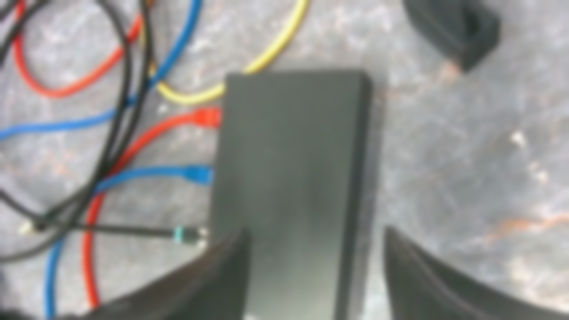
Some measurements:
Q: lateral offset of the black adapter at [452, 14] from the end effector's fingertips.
right: 7.0 cm
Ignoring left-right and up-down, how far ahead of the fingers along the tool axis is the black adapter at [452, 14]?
about 11.7 cm
